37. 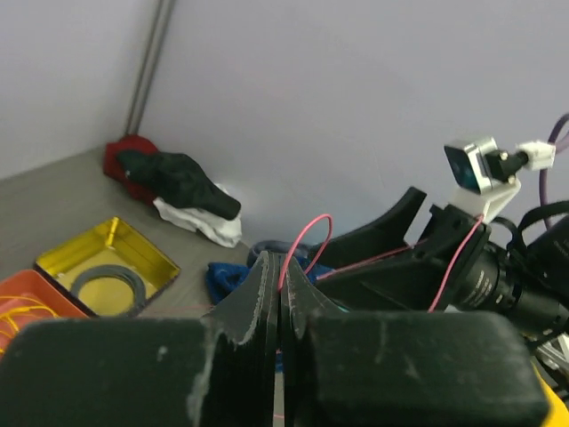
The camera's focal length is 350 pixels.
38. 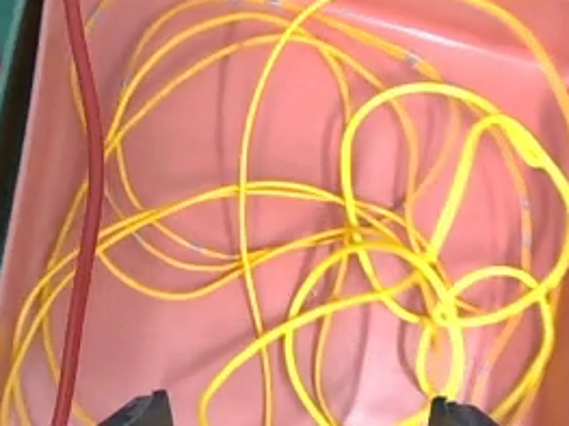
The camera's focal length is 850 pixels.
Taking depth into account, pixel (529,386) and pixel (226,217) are 12.2 cm apart.
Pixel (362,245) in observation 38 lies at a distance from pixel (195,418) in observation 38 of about 7.8 cm.
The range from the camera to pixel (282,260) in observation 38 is 27.8 cm.
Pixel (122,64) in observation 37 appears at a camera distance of 74.7 cm.
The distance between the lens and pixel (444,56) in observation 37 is 59.3 cm.
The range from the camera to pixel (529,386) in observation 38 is 29.2 cm.
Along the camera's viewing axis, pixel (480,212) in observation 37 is 26.2 cm out.
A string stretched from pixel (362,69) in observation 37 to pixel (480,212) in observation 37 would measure 47.4 cm.
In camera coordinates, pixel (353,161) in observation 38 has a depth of 28.3 cm.
